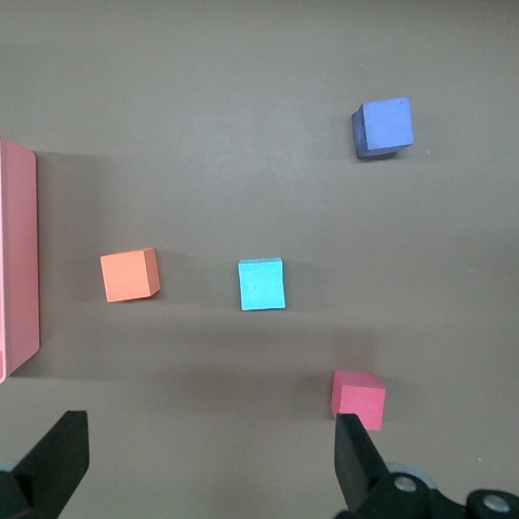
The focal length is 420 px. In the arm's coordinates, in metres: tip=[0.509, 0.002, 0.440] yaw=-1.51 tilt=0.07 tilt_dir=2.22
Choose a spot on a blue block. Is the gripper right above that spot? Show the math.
Blue block: pixel (262, 287)
Spot straight below the gripper: (248, 274)
Error right in the picture ≈ 0.017 m
Error up in the picture ≈ -0.016 m
Picture right, in the arm's axes = (cos(yaw), sin(yaw)) = (cos(-1.51), sin(-1.51)) = (0.061, -0.998)
Picture up, in the arm's axes = (-sin(yaw), cos(yaw)) = (0.998, 0.061)
Move = error right · picture right + error up · picture up = 0.017 · (0.061, -0.998) + (-0.016) · (0.998, 0.061) = (-0.015, -0.018) m
Target = tip + move = (0.509, 0.002) + (-0.015, -0.018) = (0.494, -0.016) m
Distance to move = √((-0.015)² + (-0.018)²) = 0.023 m
Lined up (within 0.02 m)? 0.023 ≥ 0.02, so no
